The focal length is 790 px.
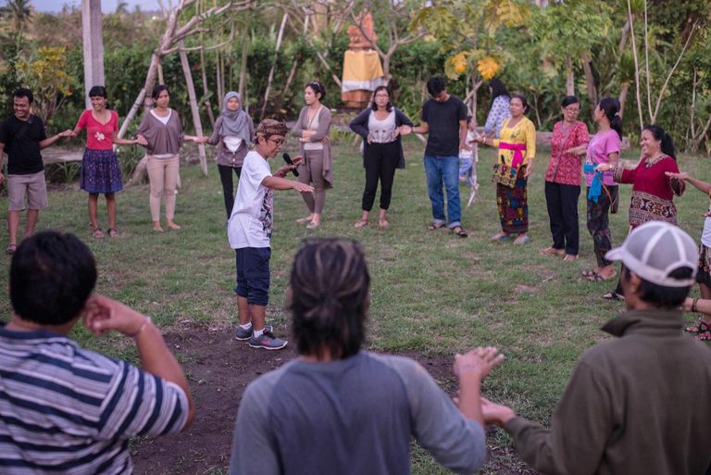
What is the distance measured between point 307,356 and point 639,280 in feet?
3.28

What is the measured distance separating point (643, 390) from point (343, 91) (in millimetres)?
16184

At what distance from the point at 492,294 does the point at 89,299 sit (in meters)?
5.43

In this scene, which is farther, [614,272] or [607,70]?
[607,70]

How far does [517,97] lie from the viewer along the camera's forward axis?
881 cm

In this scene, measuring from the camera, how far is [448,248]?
29.6 feet

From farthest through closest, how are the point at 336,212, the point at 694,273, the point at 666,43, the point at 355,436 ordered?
the point at 666,43 > the point at 336,212 > the point at 694,273 > the point at 355,436

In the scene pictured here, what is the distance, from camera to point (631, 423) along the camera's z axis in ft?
7.19

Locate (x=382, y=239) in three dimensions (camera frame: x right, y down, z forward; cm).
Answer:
(33, 2, 945)

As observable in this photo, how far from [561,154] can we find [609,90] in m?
8.82

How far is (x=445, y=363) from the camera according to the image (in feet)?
18.6

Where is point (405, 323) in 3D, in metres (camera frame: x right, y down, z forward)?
(0.41, 0.71, 6.45)

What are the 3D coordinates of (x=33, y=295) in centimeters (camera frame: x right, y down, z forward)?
(-87, 16, 214)

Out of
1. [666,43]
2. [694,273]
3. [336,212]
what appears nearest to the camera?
[694,273]

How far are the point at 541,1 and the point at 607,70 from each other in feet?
9.03

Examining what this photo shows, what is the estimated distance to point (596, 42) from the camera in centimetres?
1413

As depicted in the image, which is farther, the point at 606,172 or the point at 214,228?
the point at 214,228

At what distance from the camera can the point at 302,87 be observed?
60.6 ft

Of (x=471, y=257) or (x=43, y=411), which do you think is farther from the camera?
(x=471, y=257)

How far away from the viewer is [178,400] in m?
2.21

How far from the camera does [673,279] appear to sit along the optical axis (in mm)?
2252

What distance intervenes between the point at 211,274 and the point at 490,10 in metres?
5.24

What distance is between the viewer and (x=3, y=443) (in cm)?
212
